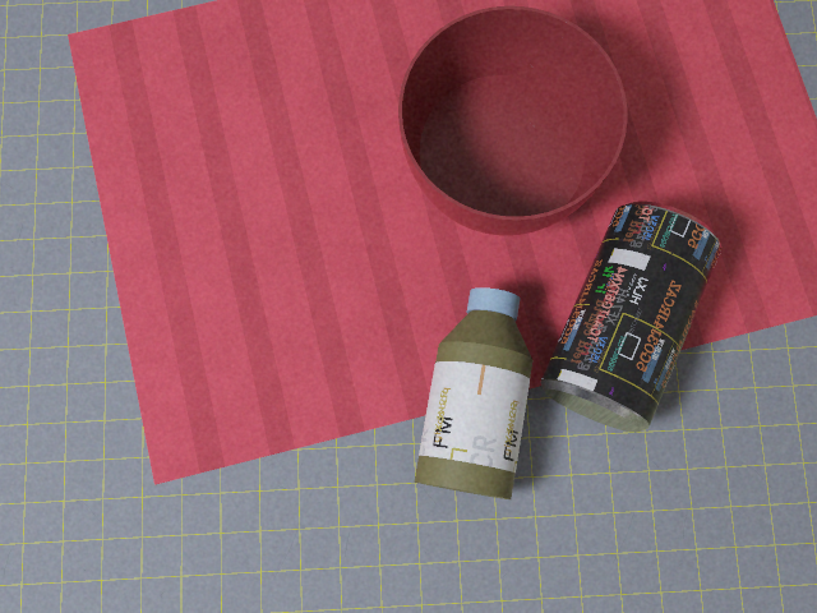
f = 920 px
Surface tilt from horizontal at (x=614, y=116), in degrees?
86°
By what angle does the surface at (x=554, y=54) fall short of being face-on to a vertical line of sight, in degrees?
81°
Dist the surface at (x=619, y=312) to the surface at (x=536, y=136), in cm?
14.4 cm
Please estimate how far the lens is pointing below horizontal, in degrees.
78°
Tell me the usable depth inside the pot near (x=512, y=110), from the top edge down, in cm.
6.5 cm
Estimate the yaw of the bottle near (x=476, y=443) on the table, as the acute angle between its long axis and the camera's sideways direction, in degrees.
80°
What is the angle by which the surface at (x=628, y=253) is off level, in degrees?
35°
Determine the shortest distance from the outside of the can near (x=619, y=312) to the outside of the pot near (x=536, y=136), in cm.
1.7 cm
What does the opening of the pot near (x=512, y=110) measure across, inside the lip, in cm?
12.7 cm
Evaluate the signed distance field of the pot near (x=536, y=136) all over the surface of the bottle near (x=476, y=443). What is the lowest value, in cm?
3.5 cm
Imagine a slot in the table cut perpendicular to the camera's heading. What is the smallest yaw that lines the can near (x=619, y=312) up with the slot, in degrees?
65°
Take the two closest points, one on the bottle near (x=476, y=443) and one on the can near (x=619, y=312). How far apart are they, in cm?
0.6 cm
